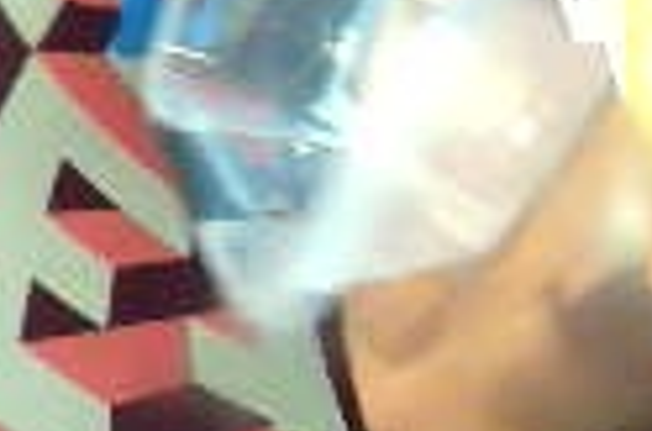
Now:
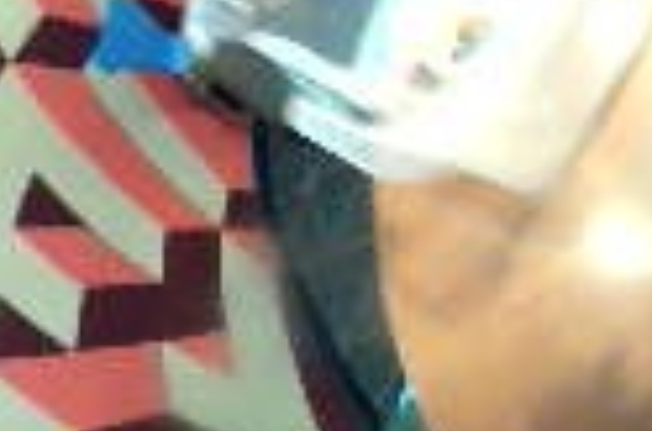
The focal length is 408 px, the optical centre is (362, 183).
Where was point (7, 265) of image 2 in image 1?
[42, 250]
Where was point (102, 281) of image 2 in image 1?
[132, 260]
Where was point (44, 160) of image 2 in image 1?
[73, 145]
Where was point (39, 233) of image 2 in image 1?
[71, 218]
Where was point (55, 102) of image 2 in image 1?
[79, 88]
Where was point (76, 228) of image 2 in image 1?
[106, 210]
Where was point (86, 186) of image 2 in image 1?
[115, 168]
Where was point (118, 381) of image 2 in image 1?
[146, 355]
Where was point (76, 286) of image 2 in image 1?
[108, 266]
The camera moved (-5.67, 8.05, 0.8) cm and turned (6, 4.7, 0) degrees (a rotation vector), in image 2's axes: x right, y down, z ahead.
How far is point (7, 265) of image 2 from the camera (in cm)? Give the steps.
In image 1: (42, 250)
Lens distortion: too large to triangulate
Estimated depth ~ 98.6 cm
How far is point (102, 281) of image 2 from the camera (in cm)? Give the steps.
In image 1: (132, 260)
Lens distortion: too large to triangulate
Estimated depth ~ 123.2 cm
